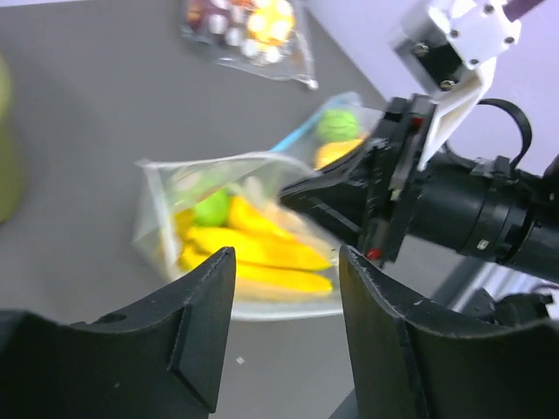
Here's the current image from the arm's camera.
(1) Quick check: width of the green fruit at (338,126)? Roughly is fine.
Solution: approx. 7 centimetres
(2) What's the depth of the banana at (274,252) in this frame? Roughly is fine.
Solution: approx. 37 centimetres
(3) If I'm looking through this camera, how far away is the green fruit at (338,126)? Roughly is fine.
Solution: approx. 55 centimetres
